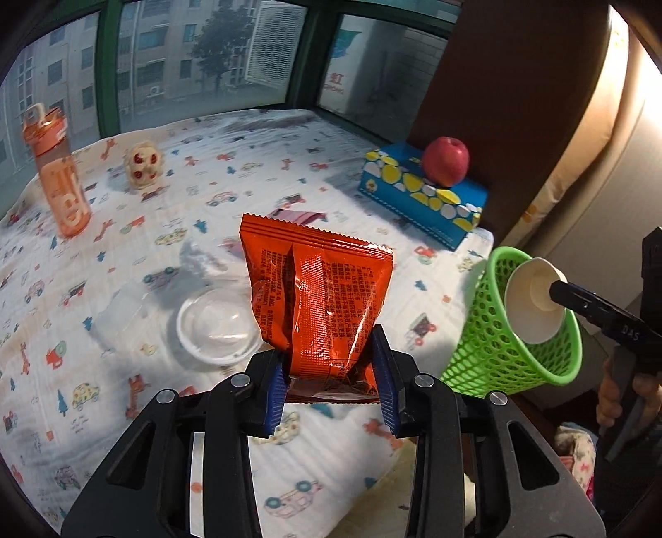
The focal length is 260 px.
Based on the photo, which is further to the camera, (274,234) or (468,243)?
(468,243)

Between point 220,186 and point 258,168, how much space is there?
0.311ft

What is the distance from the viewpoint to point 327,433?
0.656 feet

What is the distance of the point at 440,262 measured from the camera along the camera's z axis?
0.386 meters

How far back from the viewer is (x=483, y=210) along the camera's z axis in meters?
0.475

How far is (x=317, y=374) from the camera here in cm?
9.3

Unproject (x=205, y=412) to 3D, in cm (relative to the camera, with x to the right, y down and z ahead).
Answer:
(-4.1, 4.7, 6.5)

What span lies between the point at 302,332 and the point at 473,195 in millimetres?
435

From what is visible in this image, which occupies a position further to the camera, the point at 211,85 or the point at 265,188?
the point at 211,85

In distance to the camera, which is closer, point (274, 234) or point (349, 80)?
point (274, 234)

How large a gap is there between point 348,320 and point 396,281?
0.255 m

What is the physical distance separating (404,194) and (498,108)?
27.7 cm

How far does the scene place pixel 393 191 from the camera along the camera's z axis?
1.405 feet

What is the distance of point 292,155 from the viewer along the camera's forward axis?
521 mm

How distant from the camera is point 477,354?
33.1 cm

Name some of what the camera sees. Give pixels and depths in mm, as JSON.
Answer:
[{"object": "orange snack wrapper", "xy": [318, 306], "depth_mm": 101}, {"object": "bed sheet", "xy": [206, 186], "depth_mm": 391}]

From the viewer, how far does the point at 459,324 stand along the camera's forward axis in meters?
0.312

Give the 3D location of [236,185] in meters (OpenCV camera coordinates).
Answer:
(-0.169, -0.144, 0.410)
